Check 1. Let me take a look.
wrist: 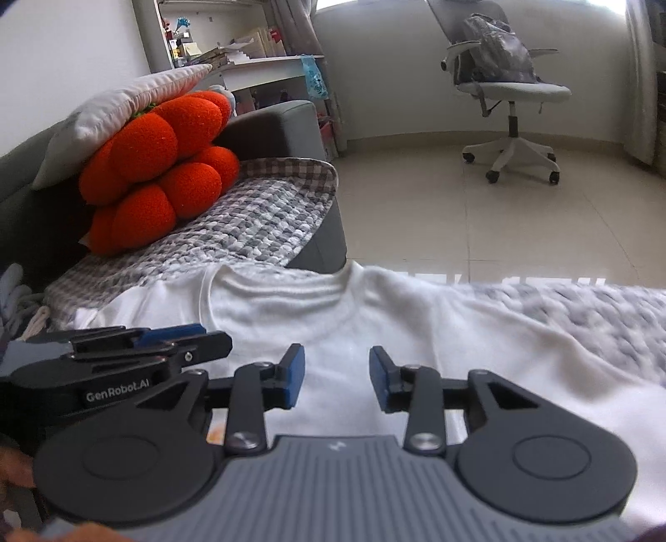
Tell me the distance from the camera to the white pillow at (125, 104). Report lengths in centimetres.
41.3 cm.
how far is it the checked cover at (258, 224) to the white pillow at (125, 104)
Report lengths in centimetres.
36.6 cm.
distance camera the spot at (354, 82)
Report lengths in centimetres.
176.4 cm.
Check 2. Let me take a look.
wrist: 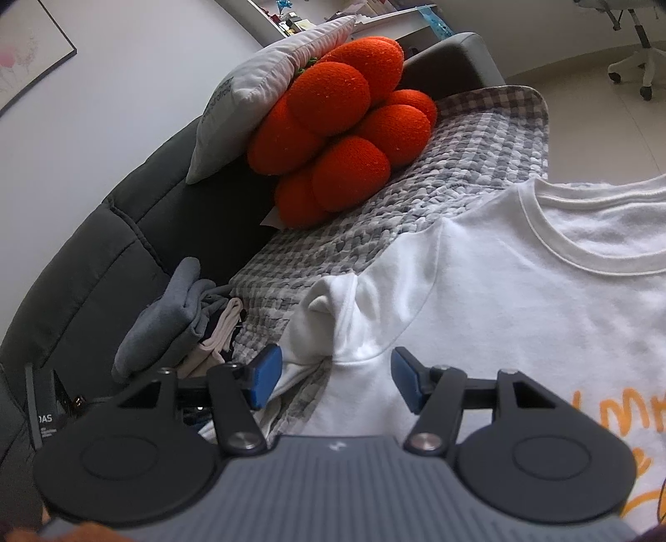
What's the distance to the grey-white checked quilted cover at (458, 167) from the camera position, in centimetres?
37.9 cm.
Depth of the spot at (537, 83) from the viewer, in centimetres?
130.8 cm.
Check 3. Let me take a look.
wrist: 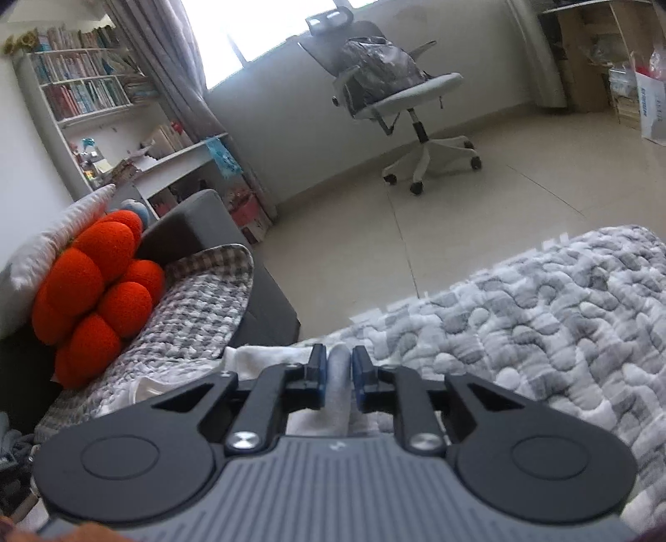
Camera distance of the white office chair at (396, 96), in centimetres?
116.5 cm.
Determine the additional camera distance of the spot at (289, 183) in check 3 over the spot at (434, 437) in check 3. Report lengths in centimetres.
205.4 cm.
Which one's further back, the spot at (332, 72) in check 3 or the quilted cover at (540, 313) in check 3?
The spot at (332, 72) in check 3.
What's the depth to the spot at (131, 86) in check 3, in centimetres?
137.3 cm.
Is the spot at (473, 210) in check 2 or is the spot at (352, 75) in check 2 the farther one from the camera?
The spot at (352, 75) in check 2.
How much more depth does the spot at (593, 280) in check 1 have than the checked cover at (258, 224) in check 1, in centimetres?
16.8 cm.
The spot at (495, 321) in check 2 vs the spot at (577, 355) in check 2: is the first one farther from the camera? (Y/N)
Y.
